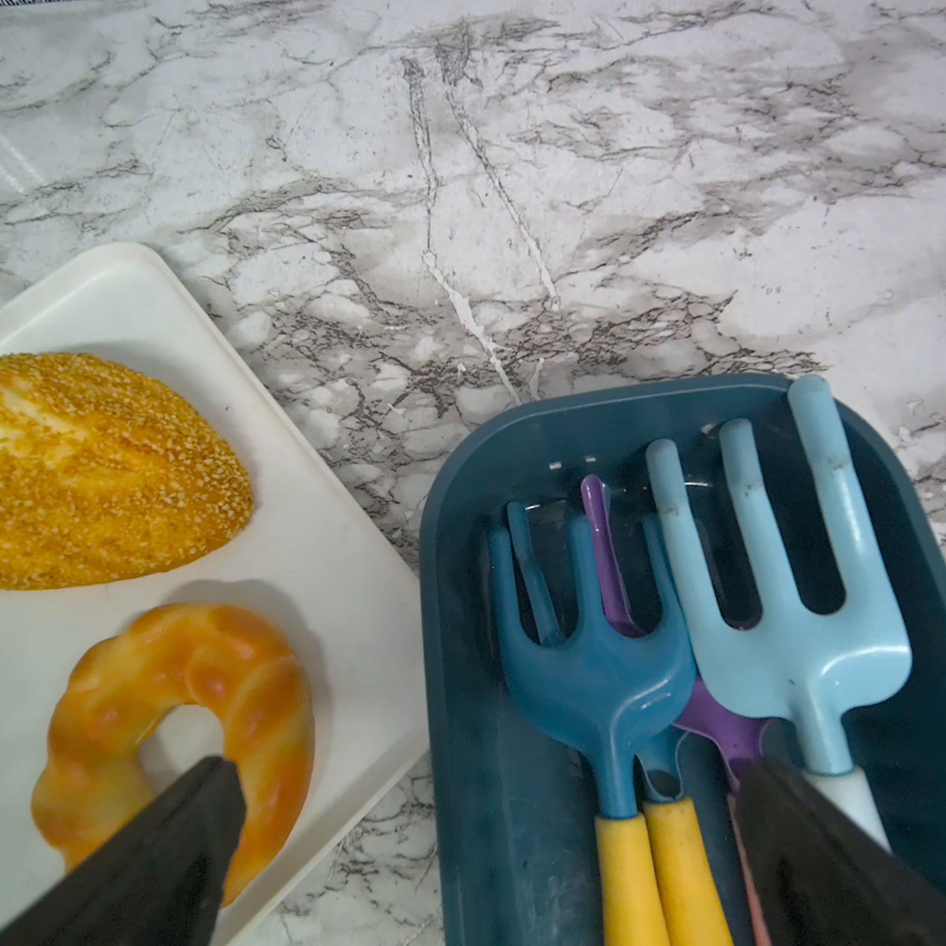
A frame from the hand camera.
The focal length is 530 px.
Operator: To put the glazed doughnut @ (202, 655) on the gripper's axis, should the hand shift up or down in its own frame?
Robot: down
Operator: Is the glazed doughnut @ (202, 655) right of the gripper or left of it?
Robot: left
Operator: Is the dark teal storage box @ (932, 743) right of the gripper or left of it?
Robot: right
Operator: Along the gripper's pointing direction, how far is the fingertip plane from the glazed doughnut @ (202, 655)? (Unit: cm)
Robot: 9.0 cm
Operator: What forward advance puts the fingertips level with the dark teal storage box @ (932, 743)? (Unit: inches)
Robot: 2.0 in
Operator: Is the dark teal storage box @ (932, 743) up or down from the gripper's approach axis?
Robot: down
